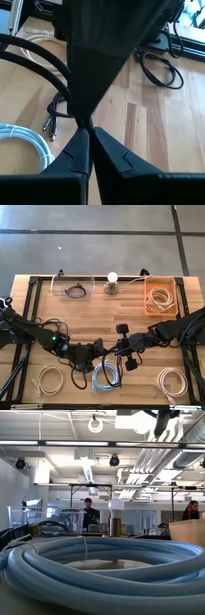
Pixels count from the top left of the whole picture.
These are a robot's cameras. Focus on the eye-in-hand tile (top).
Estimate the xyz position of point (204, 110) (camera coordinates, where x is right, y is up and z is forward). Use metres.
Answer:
(0.239, -0.020, 0.476)

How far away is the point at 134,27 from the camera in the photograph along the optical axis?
9.4cm

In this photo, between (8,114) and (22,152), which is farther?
(8,114)

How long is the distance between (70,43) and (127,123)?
0.319 metres

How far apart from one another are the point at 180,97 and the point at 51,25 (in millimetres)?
402

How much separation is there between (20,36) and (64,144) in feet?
1.072

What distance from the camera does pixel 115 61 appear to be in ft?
0.320

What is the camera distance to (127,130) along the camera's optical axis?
1.275 feet

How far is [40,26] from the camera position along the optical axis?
511 millimetres

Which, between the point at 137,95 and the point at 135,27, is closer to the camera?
the point at 135,27

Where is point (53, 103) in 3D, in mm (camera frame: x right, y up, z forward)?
(-99, -2, 361)

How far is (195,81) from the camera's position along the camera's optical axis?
0.532 metres

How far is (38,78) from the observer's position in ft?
1.323

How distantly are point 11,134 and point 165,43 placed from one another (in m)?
0.488

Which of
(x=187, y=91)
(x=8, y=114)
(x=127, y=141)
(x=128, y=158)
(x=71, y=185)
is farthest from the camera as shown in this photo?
(x=187, y=91)

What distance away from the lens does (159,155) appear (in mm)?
374

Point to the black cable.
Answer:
(80, 121)

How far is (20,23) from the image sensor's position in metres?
0.496
